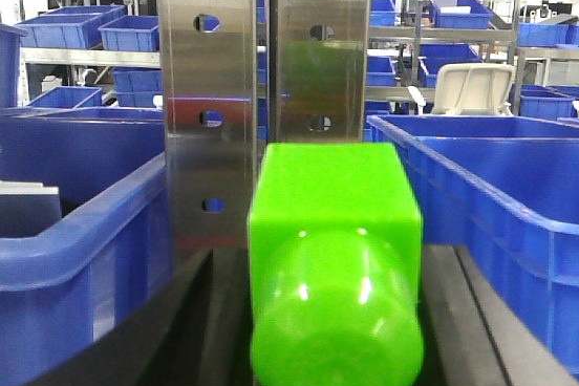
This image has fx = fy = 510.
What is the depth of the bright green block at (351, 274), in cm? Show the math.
Real size ~ 3.1 cm
Opposite edges: (250, 276), (420, 274)
Size in the image = sqrt((420 - 250)**2 + (276 - 274)**2) = 170 px
Distance from the camera = focal length * real size / size in the image = 510 * 3.1 / 170 = 9.3 cm
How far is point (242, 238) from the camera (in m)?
0.281
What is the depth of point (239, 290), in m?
0.103
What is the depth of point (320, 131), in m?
0.277
